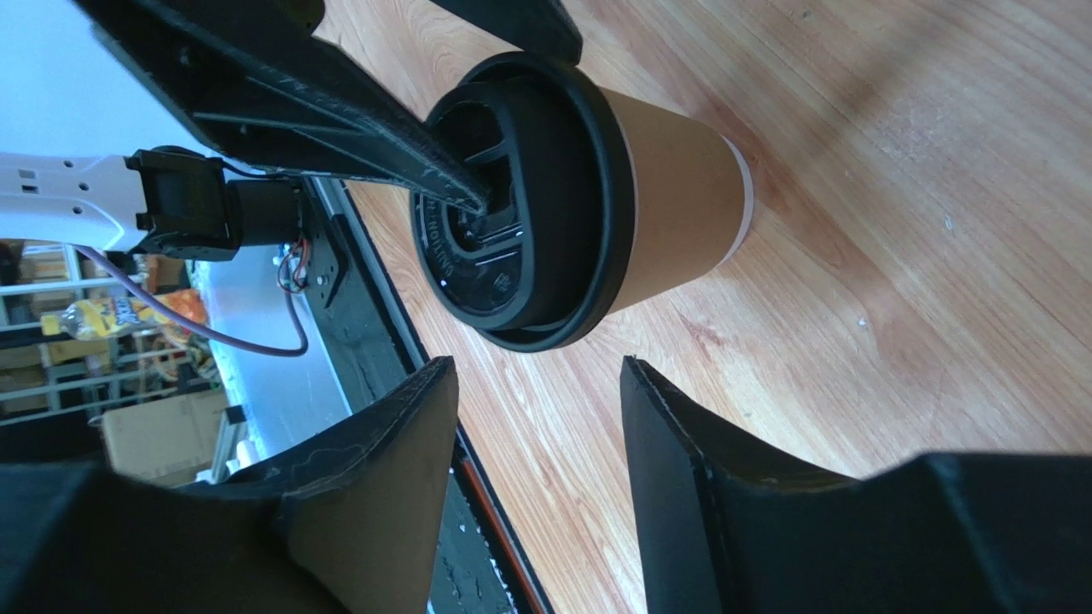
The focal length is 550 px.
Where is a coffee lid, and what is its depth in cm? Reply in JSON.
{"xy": [525, 263], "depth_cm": 14.2}
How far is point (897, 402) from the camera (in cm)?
18.3
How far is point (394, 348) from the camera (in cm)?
45.1
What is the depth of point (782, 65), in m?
0.20
